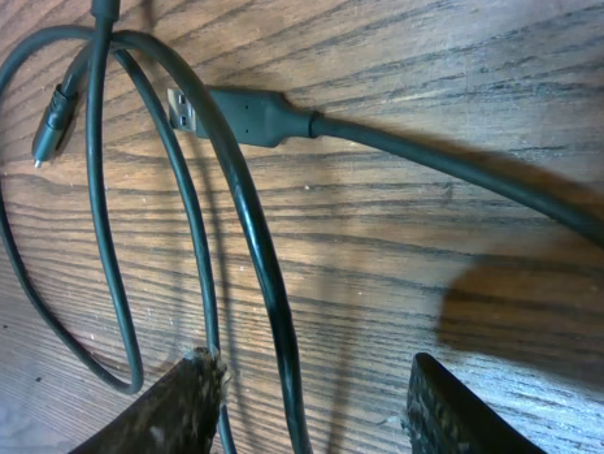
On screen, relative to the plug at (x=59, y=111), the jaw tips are lower.
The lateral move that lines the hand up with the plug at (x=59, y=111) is 4 inches to the left.
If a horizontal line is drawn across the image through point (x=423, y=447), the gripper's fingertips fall above it.
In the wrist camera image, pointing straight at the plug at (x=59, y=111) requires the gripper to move up.
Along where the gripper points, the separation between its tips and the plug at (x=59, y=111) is 3 inches.
